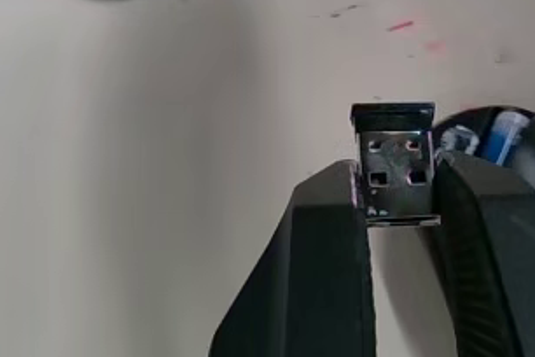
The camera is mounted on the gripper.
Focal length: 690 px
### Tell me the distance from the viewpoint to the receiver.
10.3cm.

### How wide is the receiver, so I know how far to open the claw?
1.1cm.

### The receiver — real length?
1.9cm.

